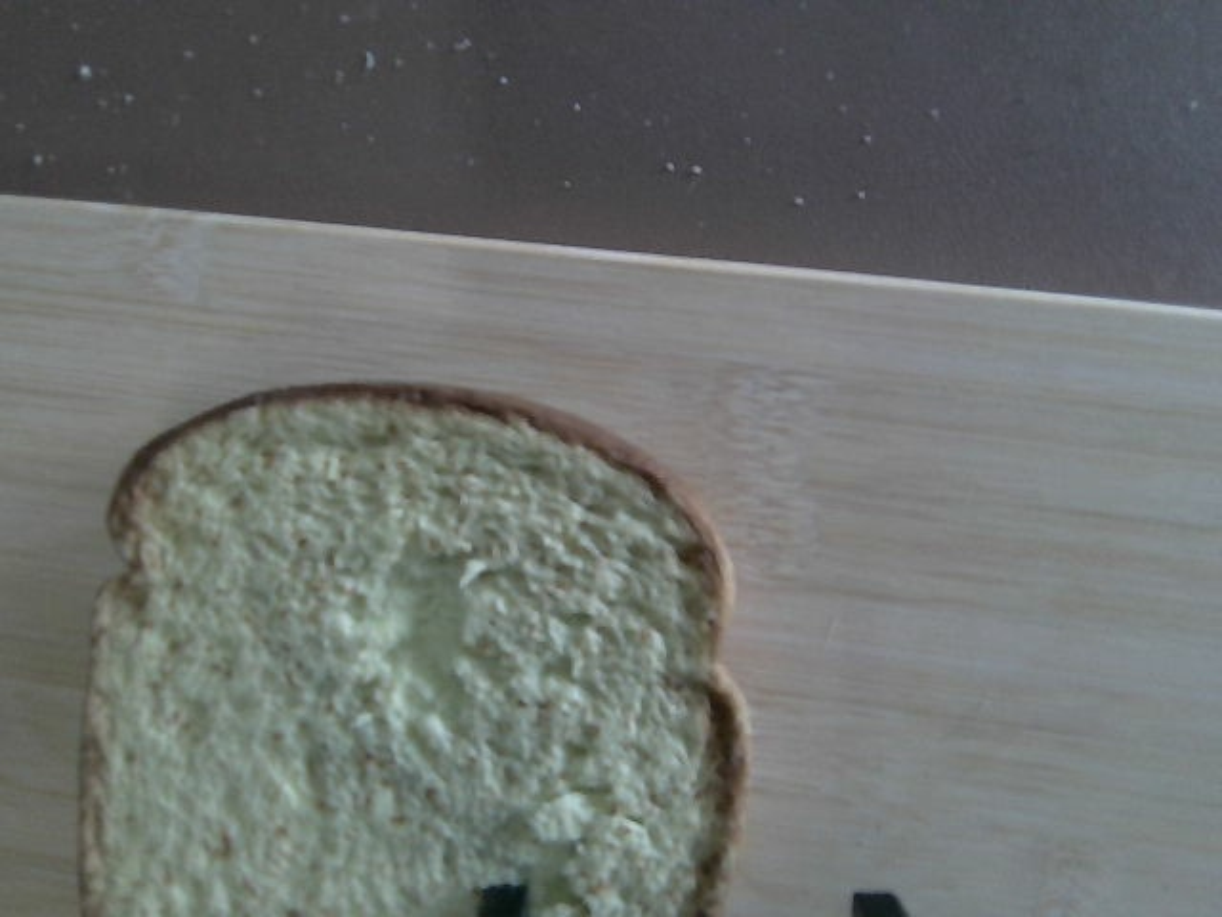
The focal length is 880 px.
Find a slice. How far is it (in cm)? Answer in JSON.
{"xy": [405, 677], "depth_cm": 14.9}
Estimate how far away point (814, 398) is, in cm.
15.3
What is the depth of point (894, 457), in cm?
15.3
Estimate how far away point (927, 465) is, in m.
0.152
